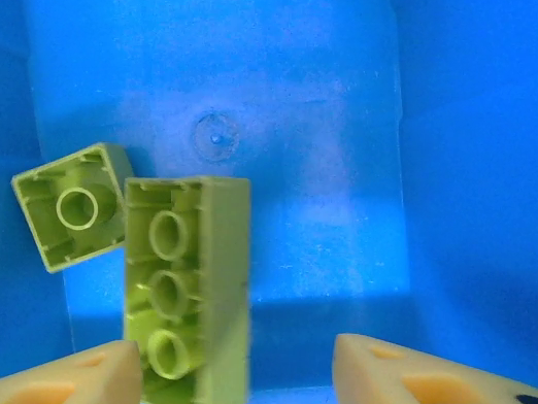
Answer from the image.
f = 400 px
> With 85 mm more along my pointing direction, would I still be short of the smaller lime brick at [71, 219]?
no
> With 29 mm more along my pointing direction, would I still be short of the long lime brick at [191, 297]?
no
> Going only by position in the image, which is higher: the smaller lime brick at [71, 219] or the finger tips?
the smaller lime brick at [71, 219]
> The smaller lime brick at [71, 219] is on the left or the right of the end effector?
left
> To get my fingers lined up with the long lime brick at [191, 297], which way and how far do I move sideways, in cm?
left by 1.2 cm
